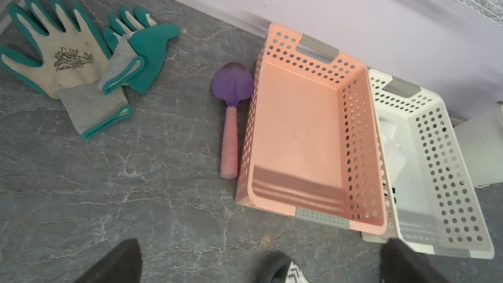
Relative to the teal gloves, is a leftward gripper move in the camera view a move toward or away from it? -> toward
Suppose the image is rotated 180 degrees. Which of the teal gloves or the purple trowel would end up nearer the top edge? -> the purple trowel
If the purple trowel and the teal gloves were both pushed rightward across the camera's view, which of the teal gloves or the purple trowel would be in the lead? -> the purple trowel
If this photo were flipped upside down, would the teal gloves appear below the purple trowel? -> yes
